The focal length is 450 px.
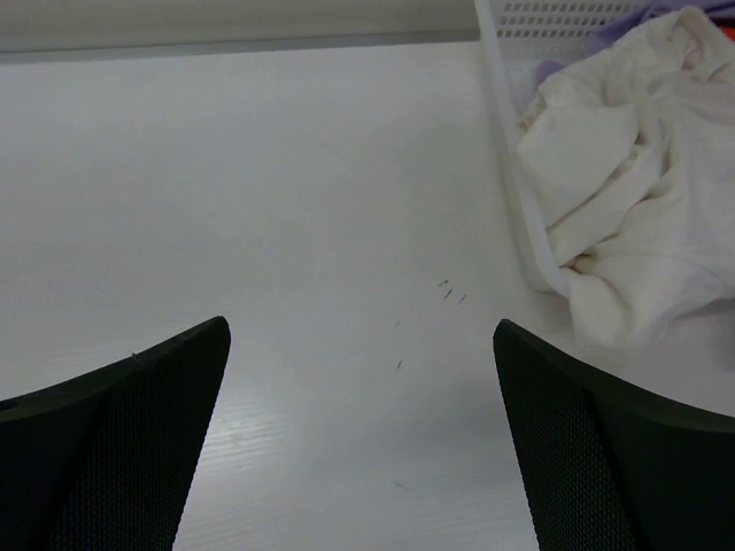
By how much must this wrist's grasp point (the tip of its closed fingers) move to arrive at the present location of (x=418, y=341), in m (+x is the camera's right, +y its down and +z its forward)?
(0.042, 0.043, 0.252)

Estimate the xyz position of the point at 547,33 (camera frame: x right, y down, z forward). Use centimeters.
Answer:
(18.8, -26.4, 49.4)

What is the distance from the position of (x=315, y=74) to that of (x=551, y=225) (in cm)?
30.2

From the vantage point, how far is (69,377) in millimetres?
359

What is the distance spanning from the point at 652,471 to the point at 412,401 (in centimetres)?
33.0

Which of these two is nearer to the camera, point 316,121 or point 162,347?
point 162,347

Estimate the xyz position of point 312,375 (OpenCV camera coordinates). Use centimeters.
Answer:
(-5.5, 8.8, 38.1)

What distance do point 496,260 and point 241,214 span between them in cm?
24.6

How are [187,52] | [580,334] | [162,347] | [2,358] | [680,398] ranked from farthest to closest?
1. [187,52]
2. [680,398]
3. [2,358]
4. [580,334]
5. [162,347]

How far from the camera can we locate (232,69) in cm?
47.3

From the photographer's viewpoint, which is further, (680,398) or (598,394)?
(680,398)

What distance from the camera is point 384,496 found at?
0.36 meters

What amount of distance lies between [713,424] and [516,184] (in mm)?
297

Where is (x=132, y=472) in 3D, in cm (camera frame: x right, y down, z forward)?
(-5.2, 4.2, 9.4)

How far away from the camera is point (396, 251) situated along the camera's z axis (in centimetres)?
42.7

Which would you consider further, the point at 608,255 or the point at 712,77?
the point at 712,77

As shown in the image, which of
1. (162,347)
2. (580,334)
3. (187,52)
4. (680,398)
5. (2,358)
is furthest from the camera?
(187,52)

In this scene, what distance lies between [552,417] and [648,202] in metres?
0.28

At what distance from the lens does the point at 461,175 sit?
46.3cm

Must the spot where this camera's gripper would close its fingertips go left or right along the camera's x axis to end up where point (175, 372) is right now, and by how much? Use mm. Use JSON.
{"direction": "left", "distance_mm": 45}

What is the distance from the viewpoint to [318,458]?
36.1cm

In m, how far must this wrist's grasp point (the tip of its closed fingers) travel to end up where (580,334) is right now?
0.22

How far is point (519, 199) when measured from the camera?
0.34m

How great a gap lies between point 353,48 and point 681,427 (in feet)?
1.70

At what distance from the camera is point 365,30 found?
50.6 centimetres

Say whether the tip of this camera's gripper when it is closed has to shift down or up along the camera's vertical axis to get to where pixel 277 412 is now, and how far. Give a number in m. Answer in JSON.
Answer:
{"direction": "down", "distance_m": 0.096}

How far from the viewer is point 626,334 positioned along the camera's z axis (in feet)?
0.97
